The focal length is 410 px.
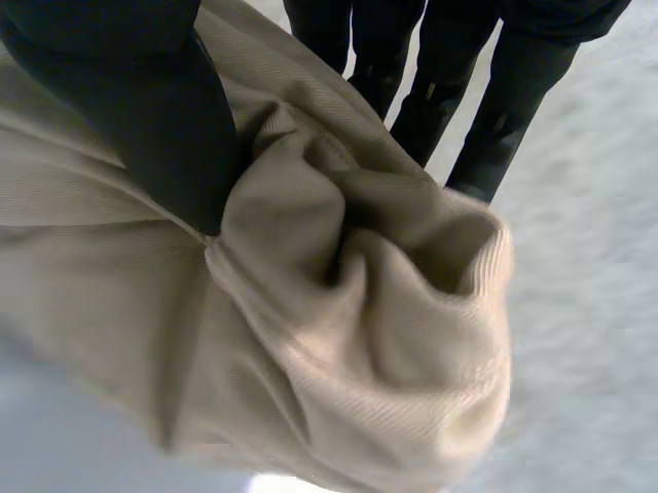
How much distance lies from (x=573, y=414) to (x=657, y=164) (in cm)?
33.3

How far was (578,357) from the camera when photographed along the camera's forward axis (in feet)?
1.669

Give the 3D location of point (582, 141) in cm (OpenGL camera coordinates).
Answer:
(33.9, 13.5, -53.0)

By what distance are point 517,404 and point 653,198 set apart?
1.023 ft

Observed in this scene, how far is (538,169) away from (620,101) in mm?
134

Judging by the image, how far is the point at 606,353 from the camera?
19.76 inches

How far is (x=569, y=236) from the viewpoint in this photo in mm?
524

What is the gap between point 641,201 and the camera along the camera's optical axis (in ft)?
1.667

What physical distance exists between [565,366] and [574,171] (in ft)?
0.832

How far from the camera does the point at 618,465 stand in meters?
0.488

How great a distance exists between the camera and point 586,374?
505 millimetres

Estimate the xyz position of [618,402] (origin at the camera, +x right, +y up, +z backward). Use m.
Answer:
(0.361, -0.196, -0.494)

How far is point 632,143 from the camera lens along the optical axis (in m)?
0.516

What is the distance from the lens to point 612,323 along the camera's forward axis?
1.652ft
